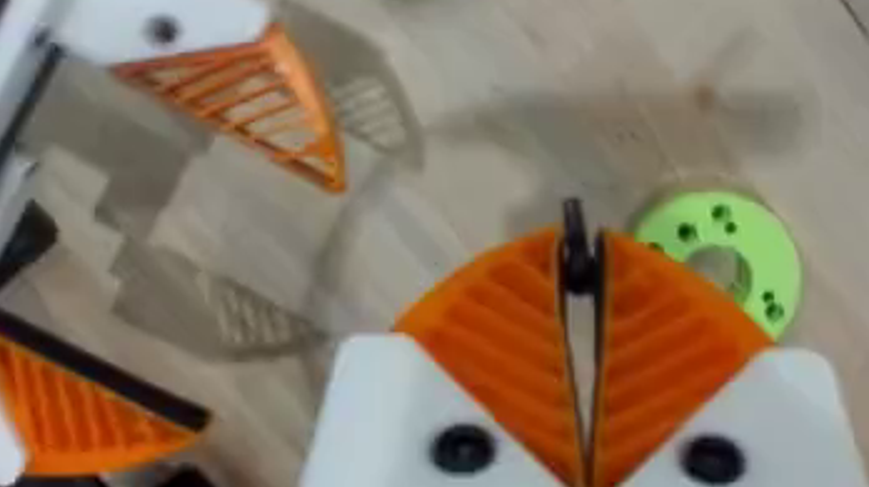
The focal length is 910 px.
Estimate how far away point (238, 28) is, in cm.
27.6
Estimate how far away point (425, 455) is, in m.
0.140
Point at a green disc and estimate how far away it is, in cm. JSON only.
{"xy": [725, 253], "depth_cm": 47.0}
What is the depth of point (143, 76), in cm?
27.9
